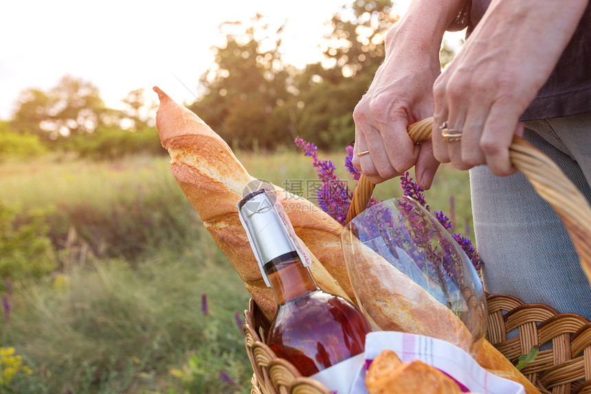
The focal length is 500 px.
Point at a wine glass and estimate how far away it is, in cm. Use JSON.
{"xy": [414, 274], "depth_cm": 45.4}
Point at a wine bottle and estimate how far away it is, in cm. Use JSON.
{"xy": [297, 293], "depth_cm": 40.8}
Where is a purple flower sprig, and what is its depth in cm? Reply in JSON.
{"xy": [440, 219], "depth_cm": 56.5}
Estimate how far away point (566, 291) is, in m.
0.533
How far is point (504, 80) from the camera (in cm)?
34.1
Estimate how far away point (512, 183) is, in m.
0.549
